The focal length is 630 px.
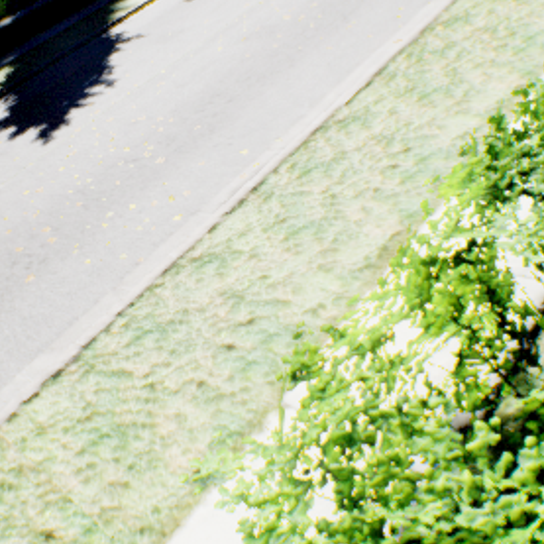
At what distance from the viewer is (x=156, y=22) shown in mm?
14106

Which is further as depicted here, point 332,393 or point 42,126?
point 42,126

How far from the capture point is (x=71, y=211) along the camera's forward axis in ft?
26.1

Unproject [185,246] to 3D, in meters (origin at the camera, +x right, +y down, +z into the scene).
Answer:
(-0.91, -0.28, 6.48)

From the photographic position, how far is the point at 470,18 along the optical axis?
8895 millimetres

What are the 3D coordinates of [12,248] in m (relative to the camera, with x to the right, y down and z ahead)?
(-3.31, -0.28, 7.61)

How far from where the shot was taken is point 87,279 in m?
6.67

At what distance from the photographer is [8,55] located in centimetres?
1575

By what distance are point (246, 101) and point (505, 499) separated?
7778mm

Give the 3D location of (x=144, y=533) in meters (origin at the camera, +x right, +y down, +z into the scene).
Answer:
(-0.84, 1.63, 4.19)

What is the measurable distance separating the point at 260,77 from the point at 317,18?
2187 millimetres

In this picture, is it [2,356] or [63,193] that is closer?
[2,356]

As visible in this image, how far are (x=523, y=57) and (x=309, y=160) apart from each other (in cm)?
274

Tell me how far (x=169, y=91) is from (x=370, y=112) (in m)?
4.08

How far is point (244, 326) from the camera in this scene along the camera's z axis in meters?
5.39

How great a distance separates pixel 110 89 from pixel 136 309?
683 centimetres

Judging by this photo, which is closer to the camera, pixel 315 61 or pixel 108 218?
pixel 108 218

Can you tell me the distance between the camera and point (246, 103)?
29.8 feet

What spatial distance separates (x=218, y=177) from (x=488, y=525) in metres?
6.00

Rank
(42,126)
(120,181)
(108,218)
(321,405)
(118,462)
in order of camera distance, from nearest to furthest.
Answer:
(321,405) < (118,462) < (108,218) < (120,181) < (42,126)

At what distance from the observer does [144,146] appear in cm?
889

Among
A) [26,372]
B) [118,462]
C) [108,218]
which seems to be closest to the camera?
[118,462]

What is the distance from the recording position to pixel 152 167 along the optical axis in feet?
27.2
